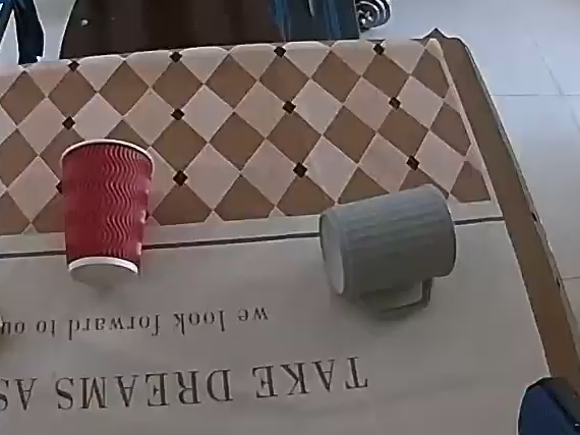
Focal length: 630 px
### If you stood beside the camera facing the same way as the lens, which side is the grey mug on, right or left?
Right.

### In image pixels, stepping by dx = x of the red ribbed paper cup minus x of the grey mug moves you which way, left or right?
Left.

